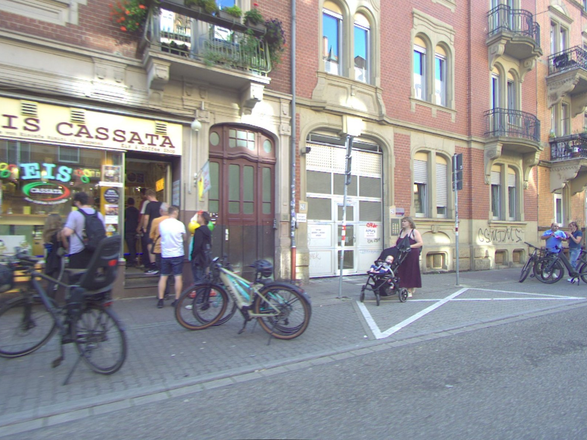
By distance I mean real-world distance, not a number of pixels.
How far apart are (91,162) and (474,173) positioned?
12874 mm

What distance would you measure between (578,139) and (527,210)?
4523 millimetres

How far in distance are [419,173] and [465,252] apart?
320 cm

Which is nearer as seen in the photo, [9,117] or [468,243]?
[9,117]

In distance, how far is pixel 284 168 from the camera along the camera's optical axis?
8851mm

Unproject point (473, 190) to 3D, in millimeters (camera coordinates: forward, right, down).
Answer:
(13135, 6333, -1021)

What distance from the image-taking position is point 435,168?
1247cm

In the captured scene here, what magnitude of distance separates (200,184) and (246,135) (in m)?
1.88

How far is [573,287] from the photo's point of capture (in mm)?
9200

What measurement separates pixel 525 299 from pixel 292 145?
19.6 feet

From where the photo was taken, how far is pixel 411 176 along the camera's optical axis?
11.8 m

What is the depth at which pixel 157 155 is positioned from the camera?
7.64m

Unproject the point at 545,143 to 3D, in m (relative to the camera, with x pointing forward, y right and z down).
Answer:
(16.02, 10.70, -3.14)

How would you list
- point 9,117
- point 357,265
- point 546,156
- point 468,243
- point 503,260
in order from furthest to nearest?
point 546,156 > point 503,260 > point 468,243 > point 357,265 > point 9,117

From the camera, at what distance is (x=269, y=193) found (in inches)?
350

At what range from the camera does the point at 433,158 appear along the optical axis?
12371 millimetres

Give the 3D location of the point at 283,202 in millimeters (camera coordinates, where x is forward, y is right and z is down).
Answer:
(8827, -263, -404)

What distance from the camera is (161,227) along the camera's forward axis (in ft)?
20.2

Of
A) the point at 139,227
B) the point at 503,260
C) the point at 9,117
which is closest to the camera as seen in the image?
the point at 9,117

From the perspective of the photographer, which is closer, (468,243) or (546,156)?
(468,243)

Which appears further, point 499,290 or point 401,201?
point 401,201

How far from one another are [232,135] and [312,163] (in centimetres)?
233

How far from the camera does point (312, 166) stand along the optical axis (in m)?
9.66
